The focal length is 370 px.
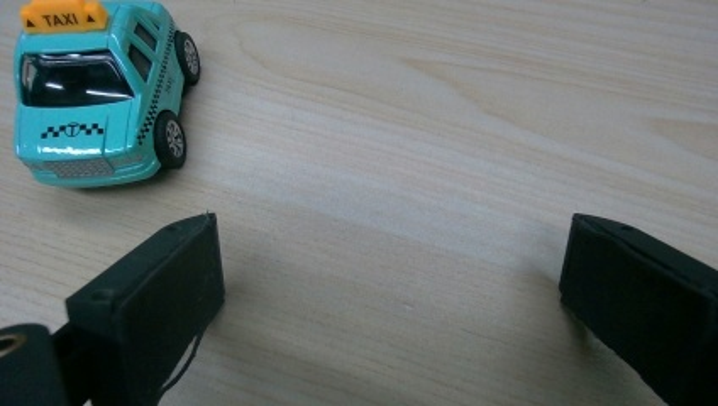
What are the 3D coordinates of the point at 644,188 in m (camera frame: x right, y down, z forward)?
(0.089, -0.004, 0.113)

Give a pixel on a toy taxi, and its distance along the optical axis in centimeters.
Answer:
(97, 90), 9.9 centimeters

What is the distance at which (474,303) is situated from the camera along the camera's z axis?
0.319 feet

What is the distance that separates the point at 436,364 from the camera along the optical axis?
0.297 feet

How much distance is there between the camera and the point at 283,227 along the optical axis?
0.353ft

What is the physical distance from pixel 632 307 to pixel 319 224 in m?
0.07

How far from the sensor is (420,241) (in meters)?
0.11

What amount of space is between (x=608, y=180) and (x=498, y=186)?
0.04 metres

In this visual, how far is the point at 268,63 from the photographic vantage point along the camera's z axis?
13.9 centimetres

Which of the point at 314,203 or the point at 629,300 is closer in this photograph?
the point at 629,300

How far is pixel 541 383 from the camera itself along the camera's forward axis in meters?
0.09

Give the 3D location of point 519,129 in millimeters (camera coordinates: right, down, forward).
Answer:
(54, -25, 124)

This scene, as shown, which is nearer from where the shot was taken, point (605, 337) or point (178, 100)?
point (605, 337)

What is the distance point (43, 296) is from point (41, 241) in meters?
0.02

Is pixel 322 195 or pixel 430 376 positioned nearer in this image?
pixel 430 376

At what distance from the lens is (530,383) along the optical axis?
0.09 meters

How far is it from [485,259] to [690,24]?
0.459 feet

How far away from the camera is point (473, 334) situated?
9.4cm
